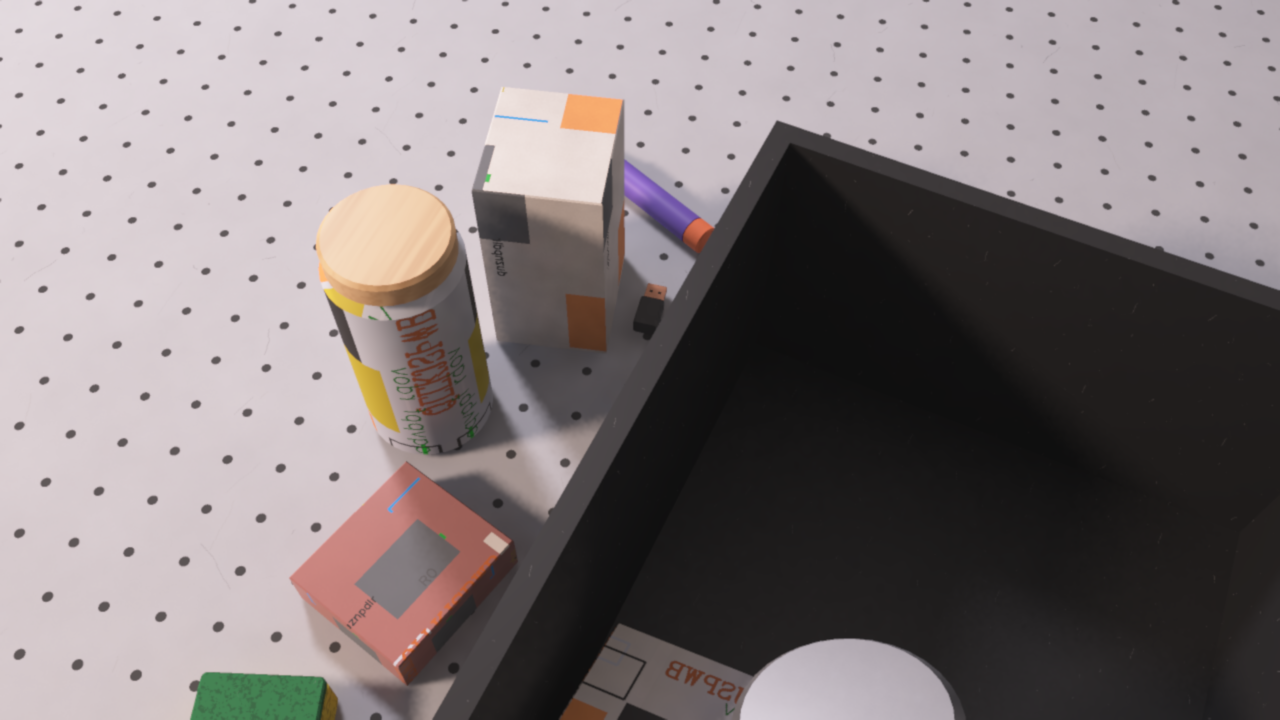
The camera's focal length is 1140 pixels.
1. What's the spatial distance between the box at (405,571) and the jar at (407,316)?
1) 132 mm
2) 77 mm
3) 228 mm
1
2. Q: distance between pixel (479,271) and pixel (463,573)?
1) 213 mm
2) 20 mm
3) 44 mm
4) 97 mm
1
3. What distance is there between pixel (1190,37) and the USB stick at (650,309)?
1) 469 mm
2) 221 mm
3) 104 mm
1
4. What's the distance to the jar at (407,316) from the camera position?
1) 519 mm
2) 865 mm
1
